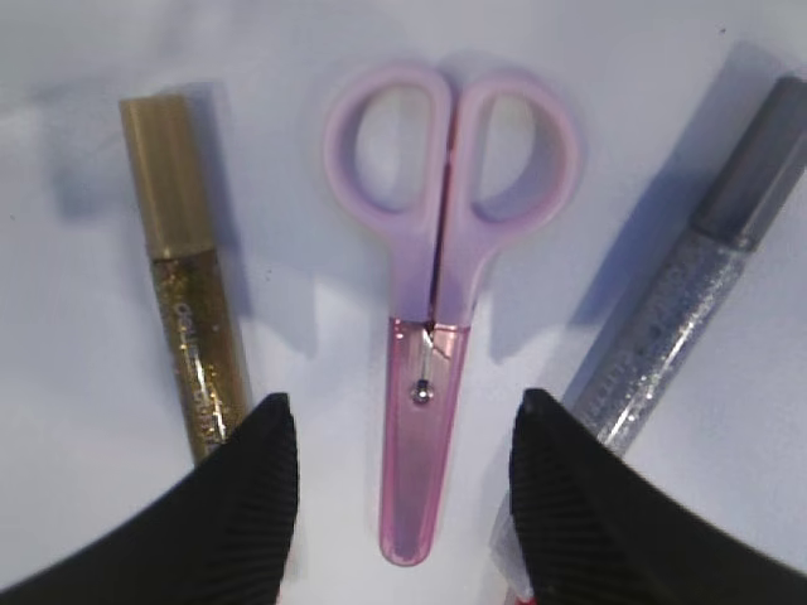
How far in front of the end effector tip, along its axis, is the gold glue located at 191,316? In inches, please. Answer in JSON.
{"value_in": 0.9}
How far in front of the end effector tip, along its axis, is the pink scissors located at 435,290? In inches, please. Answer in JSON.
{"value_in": 1.1}
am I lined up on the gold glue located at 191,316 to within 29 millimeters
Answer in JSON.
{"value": false}
